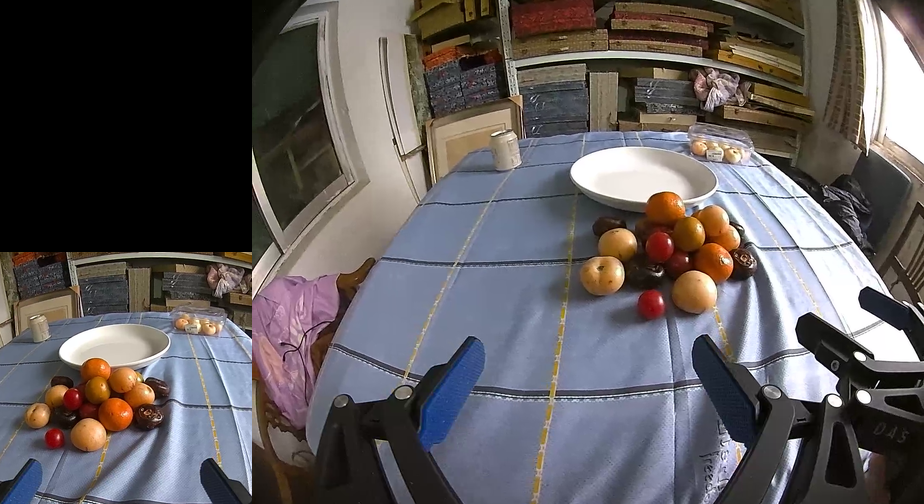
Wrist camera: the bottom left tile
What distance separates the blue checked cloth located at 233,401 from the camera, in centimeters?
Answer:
around 28.8 centimeters
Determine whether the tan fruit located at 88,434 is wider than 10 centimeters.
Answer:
no
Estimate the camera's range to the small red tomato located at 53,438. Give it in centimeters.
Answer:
around 24.5 centimeters
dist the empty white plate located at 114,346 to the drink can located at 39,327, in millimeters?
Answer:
around 288 millimeters
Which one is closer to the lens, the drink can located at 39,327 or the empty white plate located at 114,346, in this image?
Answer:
the empty white plate
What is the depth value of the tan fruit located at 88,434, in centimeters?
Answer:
around 23.5 centimeters
